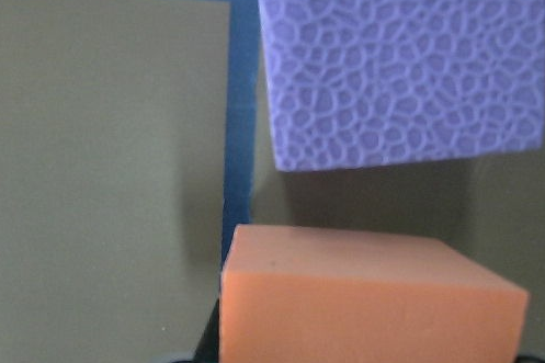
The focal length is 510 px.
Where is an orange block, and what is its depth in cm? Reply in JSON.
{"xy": [370, 342], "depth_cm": 11.1}
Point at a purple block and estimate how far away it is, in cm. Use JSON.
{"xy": [402, 45], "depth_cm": 10.5}
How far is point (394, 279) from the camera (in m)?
0.11
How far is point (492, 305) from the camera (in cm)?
10.9
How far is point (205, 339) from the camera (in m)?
0.13
